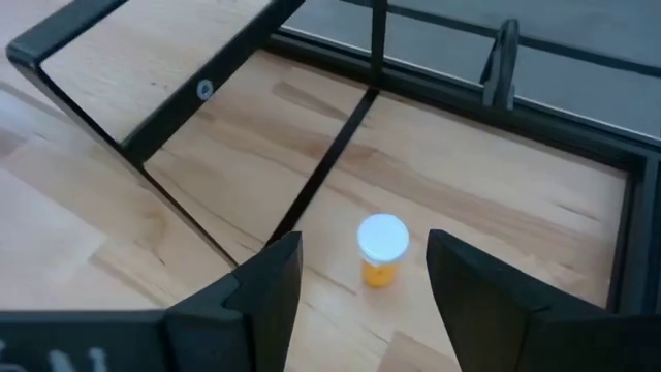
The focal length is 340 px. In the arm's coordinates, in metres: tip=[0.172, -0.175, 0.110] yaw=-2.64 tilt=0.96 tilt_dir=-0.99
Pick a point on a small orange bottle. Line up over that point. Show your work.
Small orange bottle: pixel (382, 248)
Spot straight below the gripper: (372, 323)
Gap right in the image ≈ 0.007 m
Gap up in the image ≈ 0.023 m
Image right, in the arm's axes = (cos(yaw), sin(yaw)) = (cos(-2.64), sin(-2.64)) = (-0.877, -0.481)
Image up, in the arm's axes = (-sin(yaw), cos(yaw)) = (0.481, -0.877)
Move = gap right × image right + gap up × image up = 0.007 × (-0.877, -0.481) + 0.023 × (0.481, -0.877) = (0.005, -0.024) m
New position = tip + move = (0.172, -0.175) + (0.005, -0.024) = (0.177, -0.199) m
Distance to move = √(0.005² + (-0.024)²) = 0.025 m
Already lined up (within 0.02 m)? 0.025 ≥ 0.02, so no
